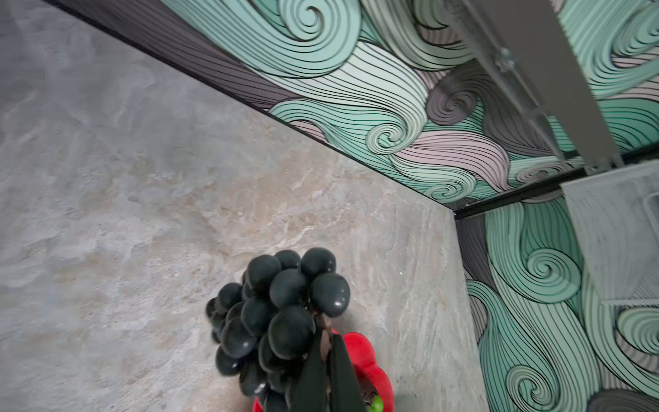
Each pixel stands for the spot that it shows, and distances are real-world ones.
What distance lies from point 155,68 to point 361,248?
0.492 meters

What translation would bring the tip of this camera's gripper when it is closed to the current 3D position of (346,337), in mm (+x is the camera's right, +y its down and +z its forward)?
(37, 141, 286)

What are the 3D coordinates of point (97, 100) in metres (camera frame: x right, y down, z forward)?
(-0.318, -0.146, 0.323)

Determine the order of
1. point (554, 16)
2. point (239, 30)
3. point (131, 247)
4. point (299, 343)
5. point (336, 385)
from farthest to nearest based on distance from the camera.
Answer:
point (239, 30), point (131, 247), point (554, 16), point (299, 343), point (336, 385)

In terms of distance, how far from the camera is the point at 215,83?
0.444 m

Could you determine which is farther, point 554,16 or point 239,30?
point 239,30

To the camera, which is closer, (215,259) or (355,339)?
(215,259)

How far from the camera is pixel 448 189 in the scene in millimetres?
767

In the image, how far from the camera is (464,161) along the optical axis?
641 mm

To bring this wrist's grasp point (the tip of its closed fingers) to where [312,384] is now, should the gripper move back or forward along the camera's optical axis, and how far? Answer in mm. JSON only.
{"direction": "back", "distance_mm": 27}

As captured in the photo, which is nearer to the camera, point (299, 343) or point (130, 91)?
point (299, 343)

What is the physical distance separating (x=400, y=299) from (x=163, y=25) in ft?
2.195

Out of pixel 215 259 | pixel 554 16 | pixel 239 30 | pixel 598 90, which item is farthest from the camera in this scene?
pixel 598 90

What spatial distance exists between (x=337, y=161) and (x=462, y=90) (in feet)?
0.940

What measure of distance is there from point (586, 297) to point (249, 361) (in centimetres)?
84.9

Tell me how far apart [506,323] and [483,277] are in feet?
0.445

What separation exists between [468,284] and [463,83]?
2.065 feet

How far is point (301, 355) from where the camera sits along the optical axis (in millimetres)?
91

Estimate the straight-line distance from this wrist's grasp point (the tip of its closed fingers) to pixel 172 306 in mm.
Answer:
296

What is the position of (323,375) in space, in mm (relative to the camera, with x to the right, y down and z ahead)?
(0, 47, 71)

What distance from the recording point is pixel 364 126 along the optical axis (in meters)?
0.549

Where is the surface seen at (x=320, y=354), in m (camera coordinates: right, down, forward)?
(-0.002, 0.046, 0.079)

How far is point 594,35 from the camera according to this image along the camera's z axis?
0.357 m

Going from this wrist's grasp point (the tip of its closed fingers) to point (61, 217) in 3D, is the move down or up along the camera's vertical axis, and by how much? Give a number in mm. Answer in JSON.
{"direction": "up", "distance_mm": 45}

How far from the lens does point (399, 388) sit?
1.542ft

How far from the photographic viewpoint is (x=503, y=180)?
2.329 ft

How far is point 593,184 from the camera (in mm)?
554
